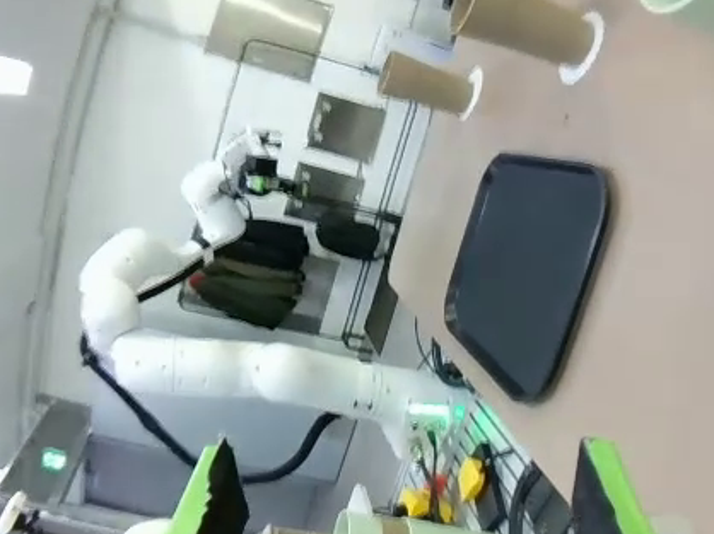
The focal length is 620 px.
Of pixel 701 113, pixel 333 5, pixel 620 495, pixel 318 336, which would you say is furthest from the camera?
pixel 318 336

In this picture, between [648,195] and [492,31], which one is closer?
[648,195]

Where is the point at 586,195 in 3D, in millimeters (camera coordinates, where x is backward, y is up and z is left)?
(-606, 76, -237)

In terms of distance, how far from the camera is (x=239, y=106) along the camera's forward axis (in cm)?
434.8

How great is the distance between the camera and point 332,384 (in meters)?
1.099

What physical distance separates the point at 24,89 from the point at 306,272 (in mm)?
2540

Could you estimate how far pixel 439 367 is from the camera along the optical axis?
116.4cm

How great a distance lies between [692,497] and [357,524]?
1.755ft

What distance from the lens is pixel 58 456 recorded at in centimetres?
419.4

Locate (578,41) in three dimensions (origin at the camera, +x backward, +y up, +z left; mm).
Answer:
(-659, 267, -256)

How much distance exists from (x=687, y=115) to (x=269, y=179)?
35.82 inches

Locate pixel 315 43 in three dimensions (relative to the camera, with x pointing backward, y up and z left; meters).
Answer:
(-4.293, 1.628, 0.316)

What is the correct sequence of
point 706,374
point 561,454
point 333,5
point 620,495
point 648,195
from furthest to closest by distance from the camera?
point 333,5
point 561,454
point 648,195
point 706,374
point 620,495

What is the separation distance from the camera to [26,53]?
10.210ft

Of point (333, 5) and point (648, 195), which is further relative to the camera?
point (333, 5)

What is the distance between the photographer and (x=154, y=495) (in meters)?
4.933

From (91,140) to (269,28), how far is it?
1553mm

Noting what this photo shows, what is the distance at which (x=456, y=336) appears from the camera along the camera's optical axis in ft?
2.734

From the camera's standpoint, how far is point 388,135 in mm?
4545

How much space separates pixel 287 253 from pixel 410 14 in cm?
198.6

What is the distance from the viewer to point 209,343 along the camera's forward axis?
1.091m

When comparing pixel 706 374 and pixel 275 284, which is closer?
pixel 706 374

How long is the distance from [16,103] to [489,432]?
3.370 metres
